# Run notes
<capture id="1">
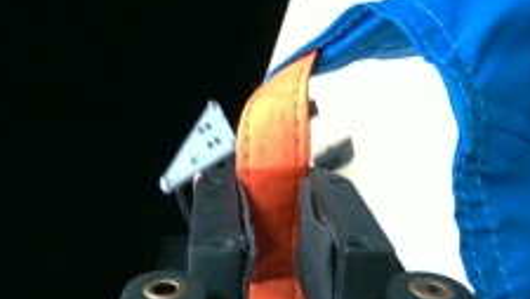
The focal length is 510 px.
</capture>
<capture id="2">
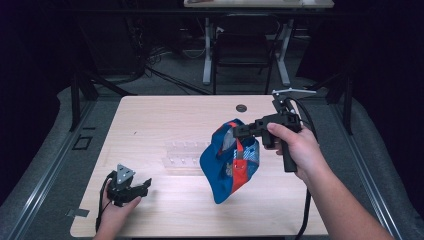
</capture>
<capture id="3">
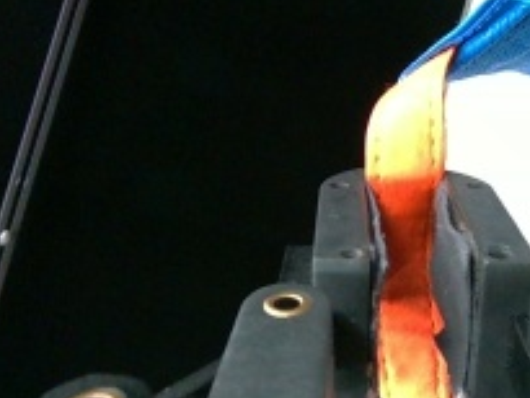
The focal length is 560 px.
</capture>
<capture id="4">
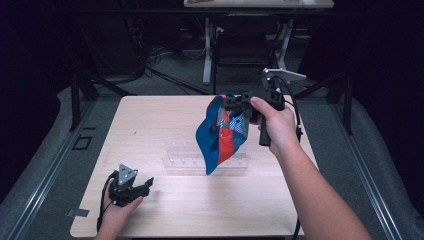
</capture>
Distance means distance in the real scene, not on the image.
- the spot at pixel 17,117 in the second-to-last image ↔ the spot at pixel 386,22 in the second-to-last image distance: 0.803 m
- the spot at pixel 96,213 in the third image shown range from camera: 1.108 m
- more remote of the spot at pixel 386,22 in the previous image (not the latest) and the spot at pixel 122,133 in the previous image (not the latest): The spot at pixel 386,22 in the previous image (not the latest)
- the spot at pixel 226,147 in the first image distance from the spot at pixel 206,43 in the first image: 0.903 m
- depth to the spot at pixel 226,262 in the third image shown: 1.229 m
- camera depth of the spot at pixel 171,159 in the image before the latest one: 1.146 m
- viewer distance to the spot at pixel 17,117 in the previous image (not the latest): 1.024 m
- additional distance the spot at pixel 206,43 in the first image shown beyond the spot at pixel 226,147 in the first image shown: 0.856 m
